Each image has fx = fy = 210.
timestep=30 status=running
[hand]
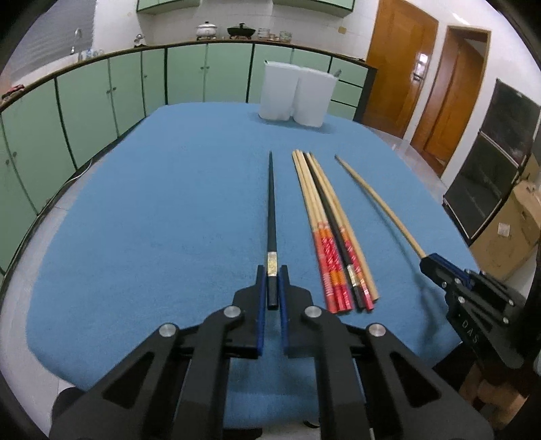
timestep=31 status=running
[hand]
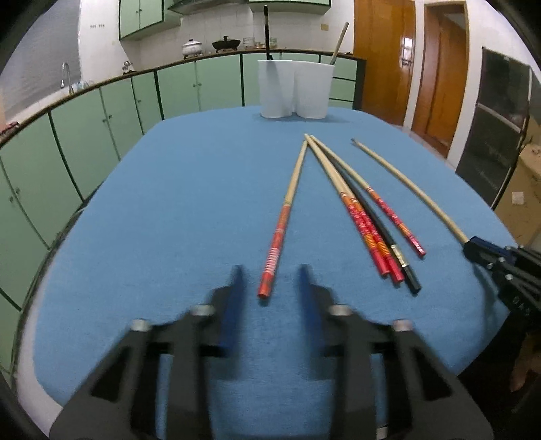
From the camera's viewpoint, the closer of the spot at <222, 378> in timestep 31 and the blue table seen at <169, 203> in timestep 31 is the spot at <222, 378> in timestep 31.
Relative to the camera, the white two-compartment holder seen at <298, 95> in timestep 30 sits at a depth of 14 inches.
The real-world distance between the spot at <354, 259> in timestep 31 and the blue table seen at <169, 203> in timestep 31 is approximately 7 inches.
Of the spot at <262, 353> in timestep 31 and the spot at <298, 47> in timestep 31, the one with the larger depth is the spot at <298, 47> in timestep 31.
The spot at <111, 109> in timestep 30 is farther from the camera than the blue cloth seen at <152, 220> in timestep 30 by 34 inches.
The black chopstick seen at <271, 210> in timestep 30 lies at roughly 8 inches from the camera.
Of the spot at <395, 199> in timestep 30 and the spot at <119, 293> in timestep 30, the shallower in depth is the spot at <119, 293> in timestep 30.
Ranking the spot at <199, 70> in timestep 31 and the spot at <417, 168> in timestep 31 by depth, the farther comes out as the spot at <199, 70> in timestep 31.
